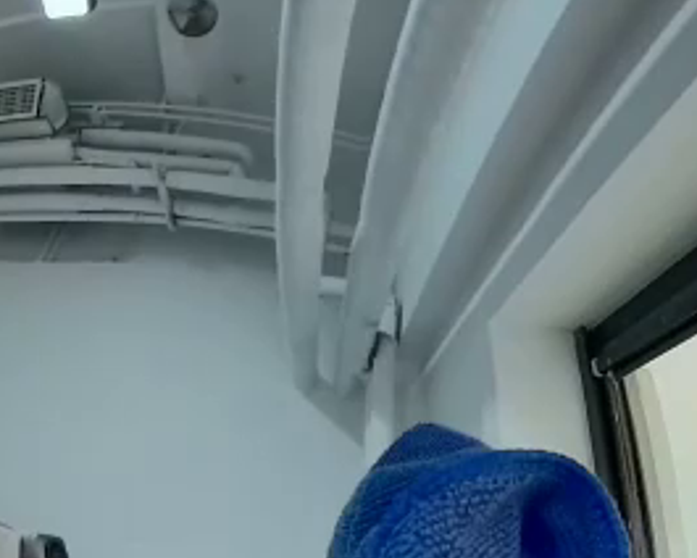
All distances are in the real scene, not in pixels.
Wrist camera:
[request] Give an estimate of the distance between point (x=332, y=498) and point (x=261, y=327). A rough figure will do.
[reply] About 0.9 metres.
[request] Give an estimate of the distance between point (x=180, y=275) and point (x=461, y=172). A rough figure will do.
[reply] About 1.8 metres.
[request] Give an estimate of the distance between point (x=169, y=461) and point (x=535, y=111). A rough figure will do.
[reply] About 1.9 metres.
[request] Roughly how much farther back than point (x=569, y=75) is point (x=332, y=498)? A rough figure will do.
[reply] I'd say 1.0 metres.
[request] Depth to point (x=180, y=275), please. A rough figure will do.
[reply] Roughly 2.3 metres from the viewpoint.
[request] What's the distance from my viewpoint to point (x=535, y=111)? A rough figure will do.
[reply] About 0.7 metres.
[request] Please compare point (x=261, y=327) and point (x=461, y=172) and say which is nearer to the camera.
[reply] Point (x=461, y=172), by the look of it.
